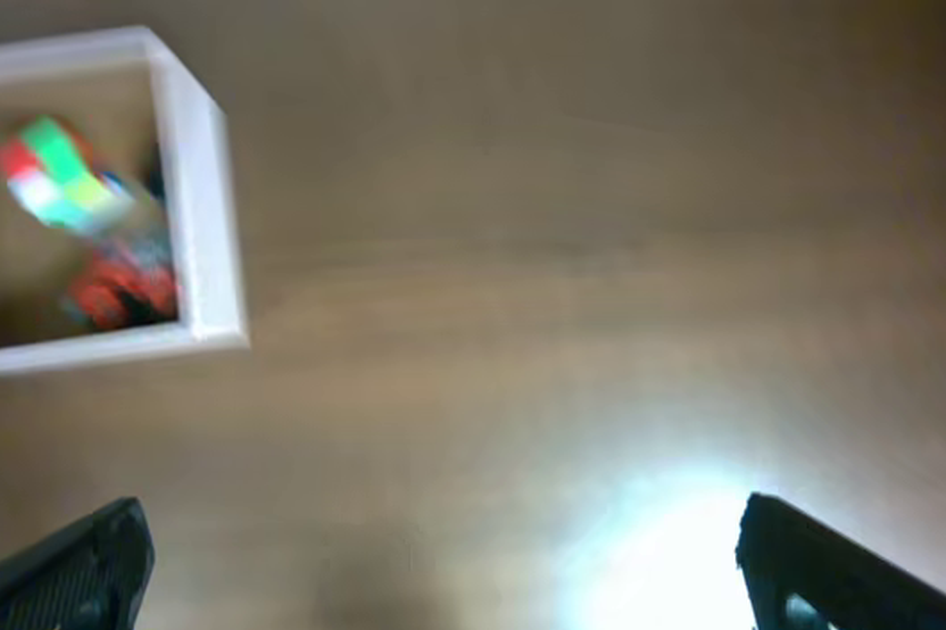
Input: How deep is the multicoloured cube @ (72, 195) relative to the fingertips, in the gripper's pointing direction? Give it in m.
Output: 0.34 m
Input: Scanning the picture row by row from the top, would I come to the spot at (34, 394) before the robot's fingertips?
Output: yes
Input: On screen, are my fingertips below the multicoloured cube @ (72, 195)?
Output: yes
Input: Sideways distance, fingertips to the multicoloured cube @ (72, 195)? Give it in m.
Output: left: 0.26 m
